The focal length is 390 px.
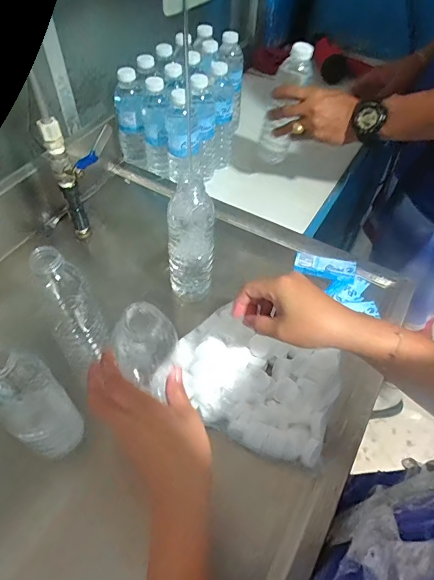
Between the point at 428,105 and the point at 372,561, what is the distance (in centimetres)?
57.9

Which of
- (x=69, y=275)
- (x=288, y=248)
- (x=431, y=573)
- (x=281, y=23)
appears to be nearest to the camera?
(x=431, y=573)

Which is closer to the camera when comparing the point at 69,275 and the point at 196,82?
the point at 69,275

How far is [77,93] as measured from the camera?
0.683 meters

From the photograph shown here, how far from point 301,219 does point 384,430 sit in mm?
883

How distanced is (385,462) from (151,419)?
1.323 meters

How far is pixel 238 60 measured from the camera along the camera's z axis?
83.4 centimetres

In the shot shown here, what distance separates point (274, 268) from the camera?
66.1cm

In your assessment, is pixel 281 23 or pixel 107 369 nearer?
pixel 107 369

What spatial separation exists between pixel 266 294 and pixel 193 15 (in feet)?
2.525

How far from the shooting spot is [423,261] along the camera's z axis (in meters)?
0.814

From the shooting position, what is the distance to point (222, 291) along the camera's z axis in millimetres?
627

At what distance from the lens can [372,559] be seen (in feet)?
0.759

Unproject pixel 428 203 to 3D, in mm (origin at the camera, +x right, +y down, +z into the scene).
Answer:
(407, -166, 754)

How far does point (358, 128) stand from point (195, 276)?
0.348m

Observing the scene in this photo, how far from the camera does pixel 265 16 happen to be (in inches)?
45.20

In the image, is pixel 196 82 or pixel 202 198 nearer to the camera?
pixel 202 198

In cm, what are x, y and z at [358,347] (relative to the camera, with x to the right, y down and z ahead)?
(13.6, 5.5, 37.4)

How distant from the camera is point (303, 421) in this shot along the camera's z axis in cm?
47.8

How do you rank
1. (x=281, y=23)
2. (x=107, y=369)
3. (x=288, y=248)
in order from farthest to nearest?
(x=281, y=23), (x=288, y=248), (x=107, y=369)

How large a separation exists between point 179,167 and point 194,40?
30.1 centimetres

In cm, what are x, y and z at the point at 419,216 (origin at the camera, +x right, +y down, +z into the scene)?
(40.8, -14.8, 78.9)

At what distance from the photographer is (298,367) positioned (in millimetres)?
512
